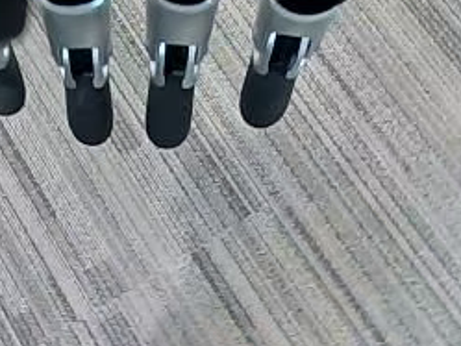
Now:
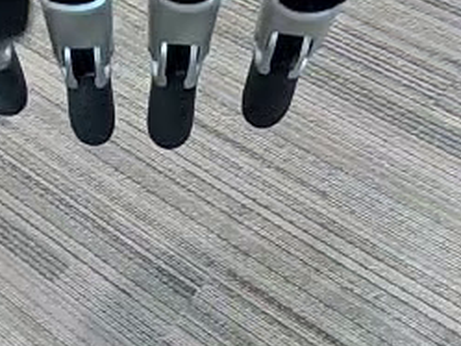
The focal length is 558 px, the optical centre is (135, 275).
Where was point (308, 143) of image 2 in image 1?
[415, 114]
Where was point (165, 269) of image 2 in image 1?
[231, 184]
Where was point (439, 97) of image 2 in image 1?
out of view
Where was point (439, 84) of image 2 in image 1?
out of view
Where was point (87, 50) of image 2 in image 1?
on the gripper
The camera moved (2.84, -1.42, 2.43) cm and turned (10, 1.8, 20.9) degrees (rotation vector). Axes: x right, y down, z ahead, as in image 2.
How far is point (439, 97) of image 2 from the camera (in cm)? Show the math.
Match in image 1: out of view, so can't triangulate
Depth by eye ≈ 59.2 cm
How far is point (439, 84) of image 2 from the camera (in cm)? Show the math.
Match in image 1: out of view, so can't triangulate
Depth by eye ≈ 59.7 cm
